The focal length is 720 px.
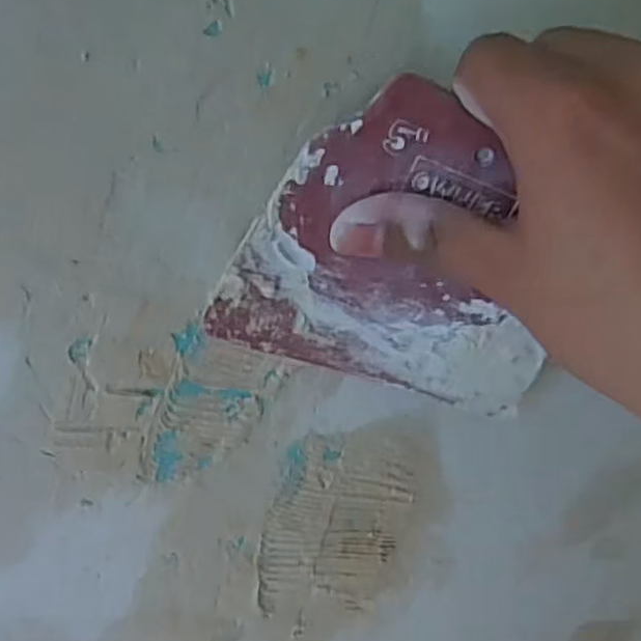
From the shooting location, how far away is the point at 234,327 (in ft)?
0.82

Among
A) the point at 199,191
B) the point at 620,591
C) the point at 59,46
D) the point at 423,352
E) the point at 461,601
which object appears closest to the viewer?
the point at 59,46

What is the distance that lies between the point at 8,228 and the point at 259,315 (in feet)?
0.28

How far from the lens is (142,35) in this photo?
0.21 m

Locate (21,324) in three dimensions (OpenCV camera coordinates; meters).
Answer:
(-0.093, 0.001, 0.224)

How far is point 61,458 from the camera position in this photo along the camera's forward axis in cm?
24.2

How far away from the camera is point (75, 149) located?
0.709 ft

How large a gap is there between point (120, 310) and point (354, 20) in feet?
0.40

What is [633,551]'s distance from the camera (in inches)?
14.60

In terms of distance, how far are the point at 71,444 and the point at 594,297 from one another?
0.17 m

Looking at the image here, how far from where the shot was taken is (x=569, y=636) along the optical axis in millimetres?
379

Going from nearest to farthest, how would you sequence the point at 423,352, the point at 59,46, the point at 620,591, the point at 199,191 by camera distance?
1. the point at 59,46
2. the point at 199,191
3. the point at 423,352
4. the point at 620,591

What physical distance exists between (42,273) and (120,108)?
0.182ft

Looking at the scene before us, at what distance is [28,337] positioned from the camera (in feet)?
0.74

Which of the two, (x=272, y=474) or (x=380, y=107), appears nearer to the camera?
(x=380, y=107)

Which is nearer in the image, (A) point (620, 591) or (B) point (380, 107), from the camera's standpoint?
(B) point (380, 107)

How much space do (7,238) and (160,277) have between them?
0.154ft

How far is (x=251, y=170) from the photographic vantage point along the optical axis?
23.7cm

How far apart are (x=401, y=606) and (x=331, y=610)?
3.7 centimetres

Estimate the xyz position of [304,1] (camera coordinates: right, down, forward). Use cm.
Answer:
(-0.5, -9.9, 22.9)

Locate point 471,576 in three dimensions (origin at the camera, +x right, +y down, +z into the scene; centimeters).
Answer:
(7.3, 12.4, 34.2)

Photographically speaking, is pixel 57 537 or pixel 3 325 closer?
pixel 3 325

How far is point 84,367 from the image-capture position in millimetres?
236
